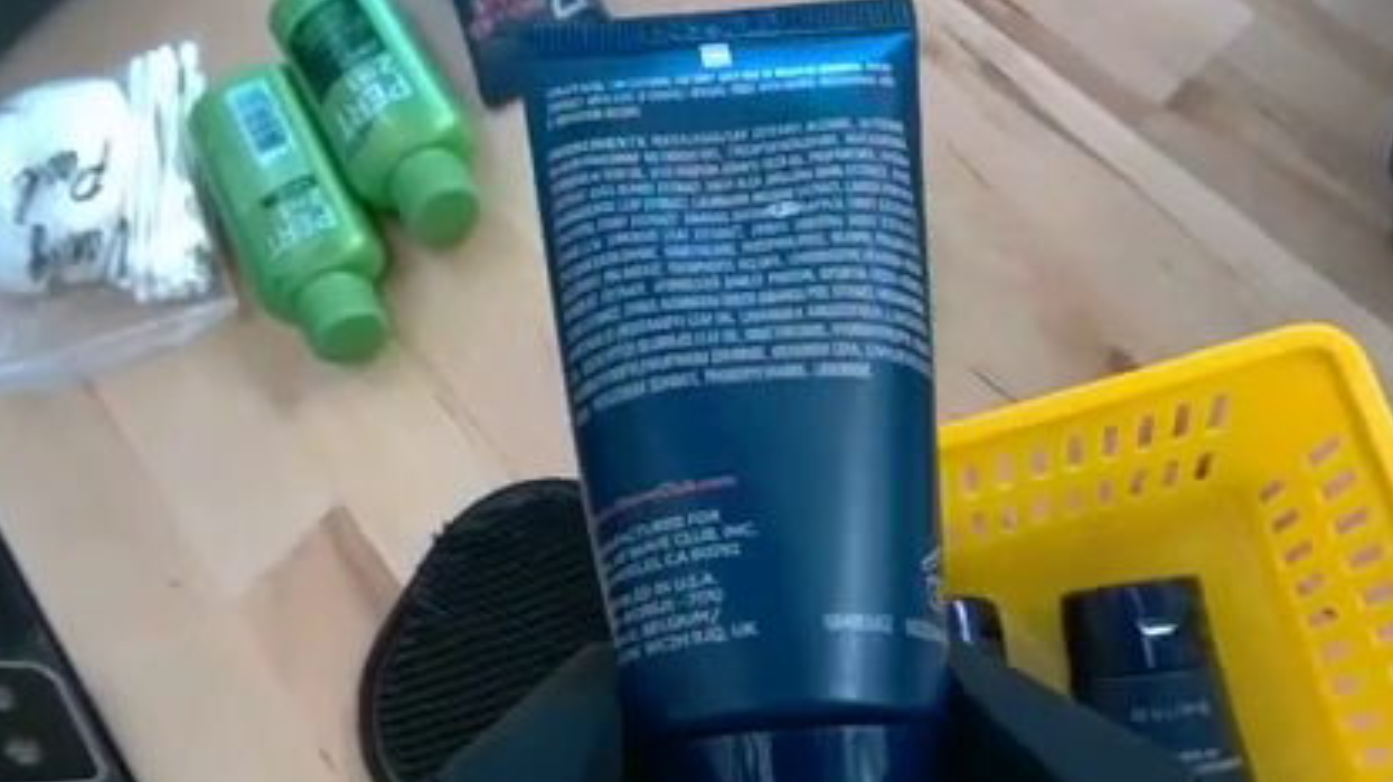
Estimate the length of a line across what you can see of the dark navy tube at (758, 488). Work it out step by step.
Real size ≈ 3.1 cm
Endpoints: (588, 503), (936, 474)
Apparent size = √((936 - 588)² + (503 - 474)²) = 349 px
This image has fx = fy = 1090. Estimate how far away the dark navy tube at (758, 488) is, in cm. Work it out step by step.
Distance = focal length × real size / apparent size = 1090 × 3.1 / 349 = 9.7 cm
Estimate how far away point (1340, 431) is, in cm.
19.6
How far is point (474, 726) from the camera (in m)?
0.275
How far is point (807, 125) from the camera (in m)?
0.098
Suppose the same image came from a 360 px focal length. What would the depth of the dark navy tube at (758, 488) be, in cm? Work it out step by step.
Distance = focal length × real size / apparent size = 360 × 3.1 / 349 = 3.2 cm
